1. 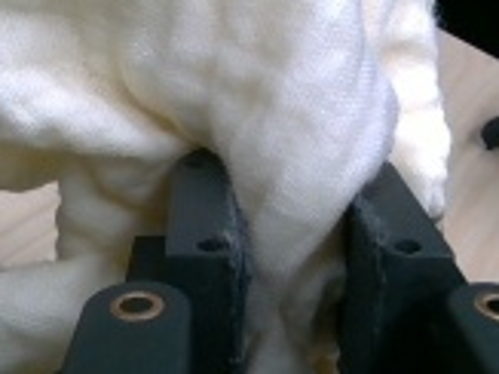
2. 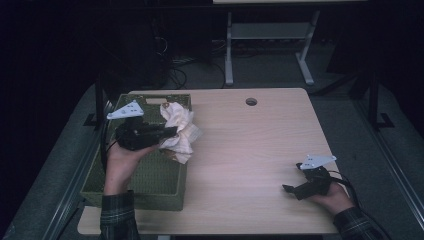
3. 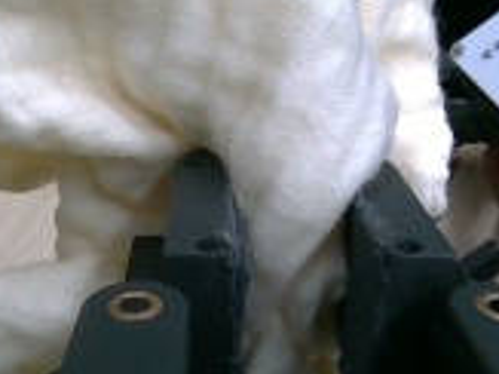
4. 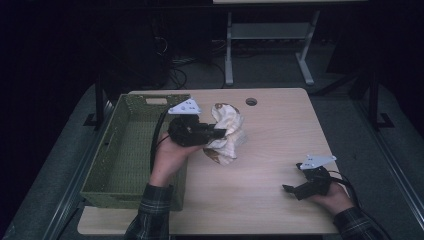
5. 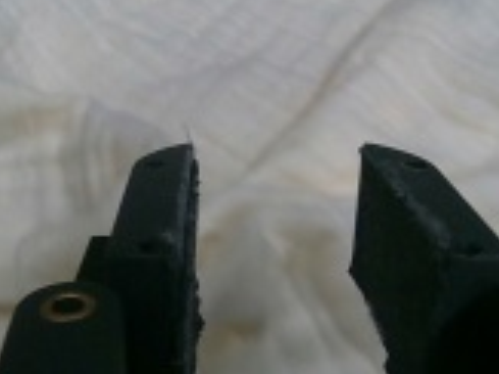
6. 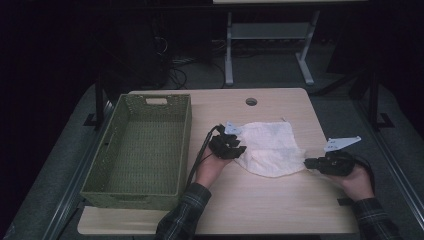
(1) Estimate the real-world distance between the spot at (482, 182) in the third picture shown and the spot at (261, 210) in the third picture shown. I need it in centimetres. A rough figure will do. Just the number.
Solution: 39
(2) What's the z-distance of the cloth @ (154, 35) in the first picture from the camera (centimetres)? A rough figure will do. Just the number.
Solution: 9
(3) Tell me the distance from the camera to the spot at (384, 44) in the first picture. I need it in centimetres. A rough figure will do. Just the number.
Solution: 11
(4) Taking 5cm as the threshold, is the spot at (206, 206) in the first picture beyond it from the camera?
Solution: Yes
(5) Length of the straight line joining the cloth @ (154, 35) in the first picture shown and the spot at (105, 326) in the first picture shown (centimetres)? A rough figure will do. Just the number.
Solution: 4
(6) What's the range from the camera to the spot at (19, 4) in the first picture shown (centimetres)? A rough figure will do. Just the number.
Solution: 9
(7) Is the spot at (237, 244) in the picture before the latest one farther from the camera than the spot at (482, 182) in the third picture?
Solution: No
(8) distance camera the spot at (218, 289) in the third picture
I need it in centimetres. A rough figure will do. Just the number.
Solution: 8
